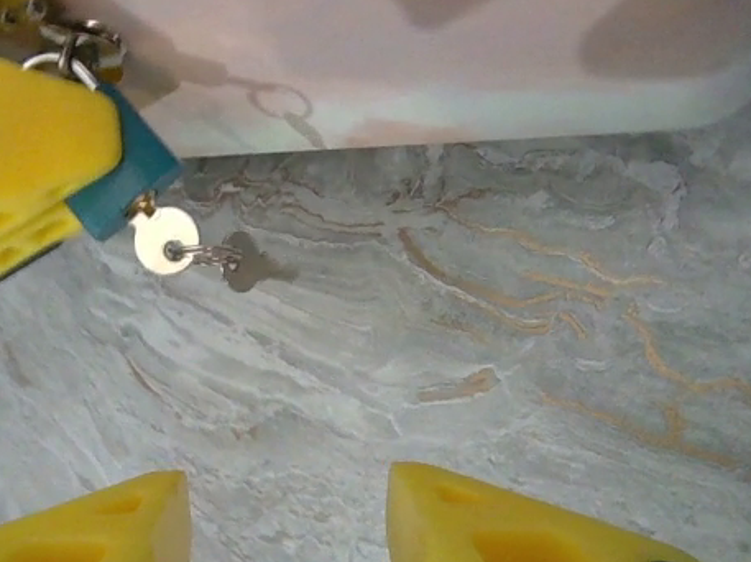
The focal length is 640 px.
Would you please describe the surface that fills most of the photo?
It is a grey, marble-patterned surface with tan and brown veins.
Would moving the gripper 10 centimeters in its pointing direction leave it still before the silver key at pixel (163,239)? Write 1 for yes and 0 for no.
0
Along the approach direction, how far is the small blue padlock at pixel (129,173) past the fingertips? Roughly is fine. Reply in plain English.
6 centimeters.
Do I correct left or right to get aligned with the small blue padlock at pixel (129,173)? Reply in plain English.
Hmm, left.
Which way to the silver key at pixel (163,239) from the tool tip, left or right? Reply in plain English.
That's left.
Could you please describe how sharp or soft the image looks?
The image looks somewhat soft and grainy, with limited fine detail.
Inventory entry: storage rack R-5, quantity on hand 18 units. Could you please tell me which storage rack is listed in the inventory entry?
The storage rack listed is R-5.
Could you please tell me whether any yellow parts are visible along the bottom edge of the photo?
Yes, yellow parts are visible along the bottom edge.
